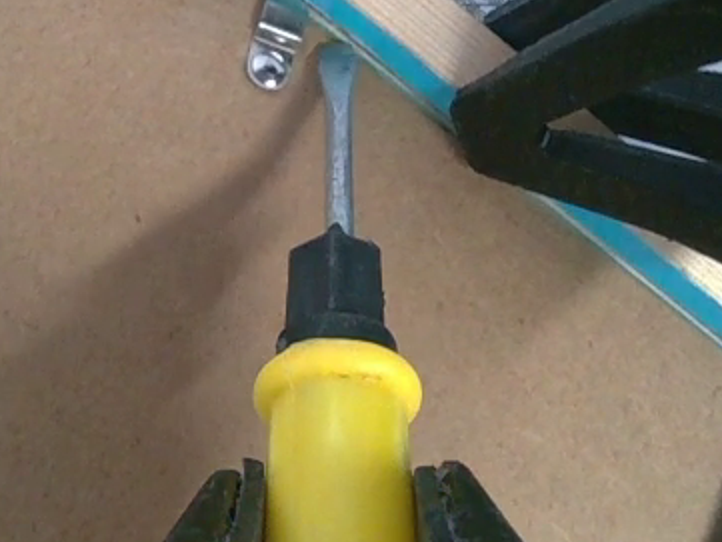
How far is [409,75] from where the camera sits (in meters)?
0.149

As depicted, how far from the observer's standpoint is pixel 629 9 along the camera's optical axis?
4.45 inches

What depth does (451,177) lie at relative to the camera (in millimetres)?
154

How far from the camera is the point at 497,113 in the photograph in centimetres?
13.6

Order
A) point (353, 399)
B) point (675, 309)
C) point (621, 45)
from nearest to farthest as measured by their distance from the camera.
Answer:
point (353, 399) < point (621, 45) < point (675, 309)

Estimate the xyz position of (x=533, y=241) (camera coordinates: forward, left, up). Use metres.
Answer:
(0.159, -0.031, 0.006)

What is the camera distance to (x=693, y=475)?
0.531 ft

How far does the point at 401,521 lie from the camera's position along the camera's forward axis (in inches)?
3.36

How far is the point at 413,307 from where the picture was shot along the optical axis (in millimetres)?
146

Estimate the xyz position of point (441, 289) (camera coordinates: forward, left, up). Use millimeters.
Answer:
(149, -13, -3)

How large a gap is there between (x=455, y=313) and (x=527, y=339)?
0.58 inches

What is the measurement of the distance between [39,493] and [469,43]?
0.098 m

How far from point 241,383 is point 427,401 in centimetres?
3.2

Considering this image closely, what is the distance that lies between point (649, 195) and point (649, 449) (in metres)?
0.052

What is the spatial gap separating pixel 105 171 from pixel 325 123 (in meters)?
0.035

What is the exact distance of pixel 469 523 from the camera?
0.078 metres

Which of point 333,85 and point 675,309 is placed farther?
point 675,309

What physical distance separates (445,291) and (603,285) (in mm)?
33

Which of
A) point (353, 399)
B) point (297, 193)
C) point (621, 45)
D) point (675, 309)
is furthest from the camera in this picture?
point (675, 309)

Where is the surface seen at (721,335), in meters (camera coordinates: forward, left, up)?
(0.169, -0.068, -0.012)

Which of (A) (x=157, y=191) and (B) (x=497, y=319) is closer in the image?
(A) (x=157, y=191)

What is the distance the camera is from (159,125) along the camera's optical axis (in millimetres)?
133

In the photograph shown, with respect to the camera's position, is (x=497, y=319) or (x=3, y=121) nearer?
(x=3, y=121)
